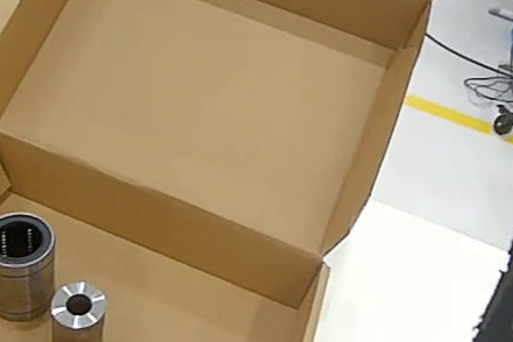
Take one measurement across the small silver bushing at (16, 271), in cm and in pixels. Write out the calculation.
Real size ≈ 8.1 cm
Edge pixels: (16, 213), (16, 320)
Size in the image = 320 − 213 = 107 px
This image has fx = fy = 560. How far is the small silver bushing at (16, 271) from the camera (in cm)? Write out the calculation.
Depth = focal length × real size ÷ size in the image = 560 × 8.1 ÷ 107 = 42.4 cm
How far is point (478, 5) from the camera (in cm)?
297.2
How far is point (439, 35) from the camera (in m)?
2.536
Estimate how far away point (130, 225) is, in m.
0.497
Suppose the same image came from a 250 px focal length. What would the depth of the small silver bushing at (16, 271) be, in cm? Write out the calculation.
Depth = focal length × real size ÷ size in the image = 250 × 8.1 ÷ 107 = 18.9 cm
